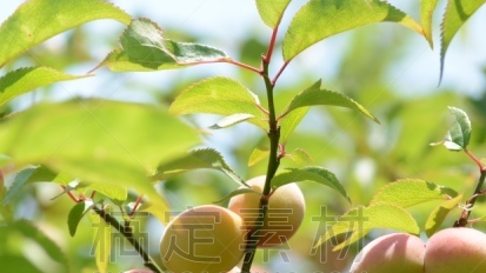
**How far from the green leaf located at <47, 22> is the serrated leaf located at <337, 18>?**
About 11.3 centimeters.

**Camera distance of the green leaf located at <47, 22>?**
About 51.0 centimeters.

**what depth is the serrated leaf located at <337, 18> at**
About 48.9 centimeters.

